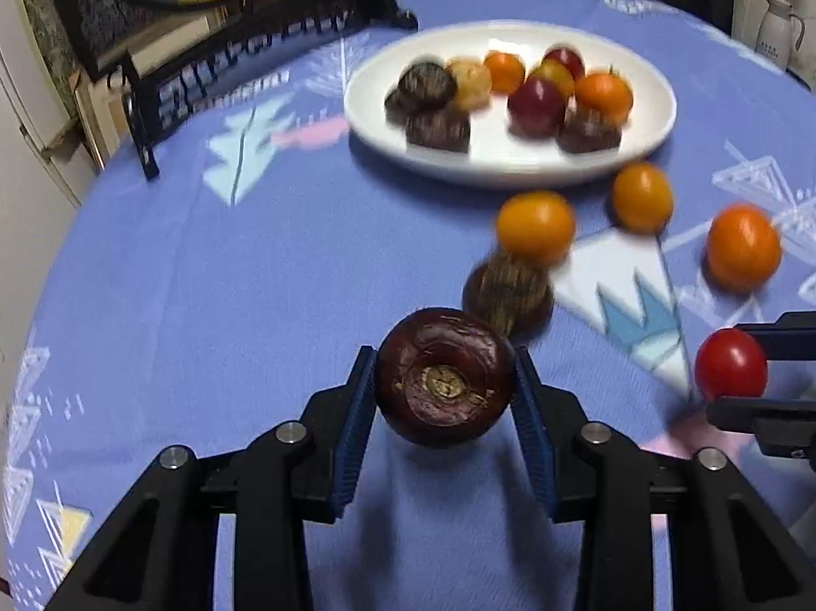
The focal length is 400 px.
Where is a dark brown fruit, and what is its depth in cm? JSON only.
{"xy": [445, 370], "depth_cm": 10.6}
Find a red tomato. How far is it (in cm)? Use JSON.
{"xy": [730, 358], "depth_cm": 10.7}
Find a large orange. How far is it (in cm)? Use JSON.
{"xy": [744, 253], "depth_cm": 15.8}
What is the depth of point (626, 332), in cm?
17.5
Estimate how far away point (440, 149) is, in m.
0.247
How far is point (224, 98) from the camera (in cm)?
41.8
